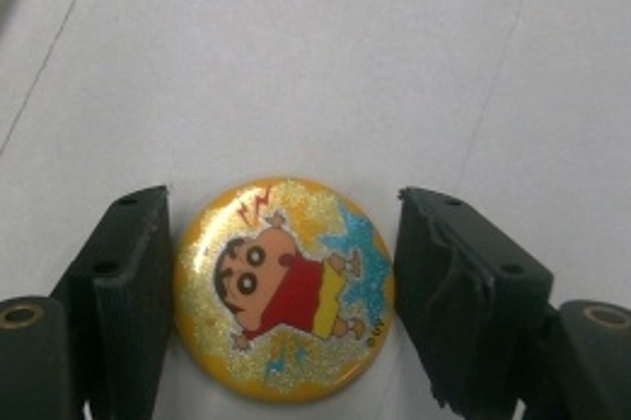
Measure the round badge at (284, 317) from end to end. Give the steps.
Real size ≈ 4.2 cm
Opposite edges: (284, 179), (284, 399)
Size in pixels = 399 − 179 = 220 px
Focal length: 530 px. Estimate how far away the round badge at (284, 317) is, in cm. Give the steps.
Distance from the camera = focal length × real size / size in pixels = 530 × 4.2 / 220 = 10.1 cm
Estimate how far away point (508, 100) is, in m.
0.11
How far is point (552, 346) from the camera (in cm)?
7.0
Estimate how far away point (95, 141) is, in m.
0.11
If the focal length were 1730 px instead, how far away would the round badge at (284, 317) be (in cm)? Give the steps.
Distance from the camera = focal length × real size / size in pixels = 1730 × 4.2 / 220 = 33.0 cm
